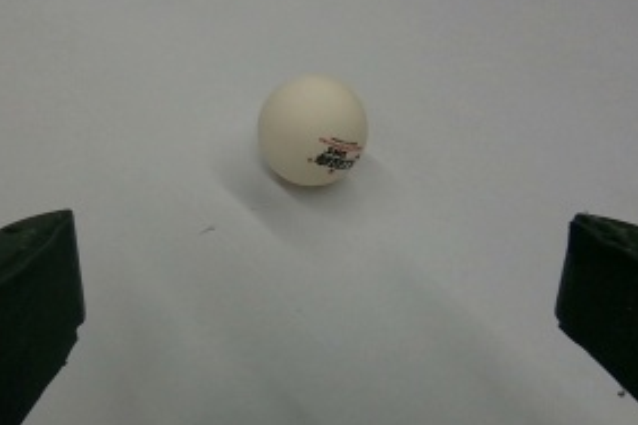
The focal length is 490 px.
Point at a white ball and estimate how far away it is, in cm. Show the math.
Pixel: (313, 123)
Edges: (313, 75), (313, 184)
Size in pixels = 184 - 75 = 109 px
Physical size ~ 3.8 cm
Depth = focal length * physical size / size in pixels = 490 * 3.8 / 109 = 17.1 cm
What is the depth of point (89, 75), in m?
0.213
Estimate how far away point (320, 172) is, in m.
0.168
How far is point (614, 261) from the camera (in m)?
0.077
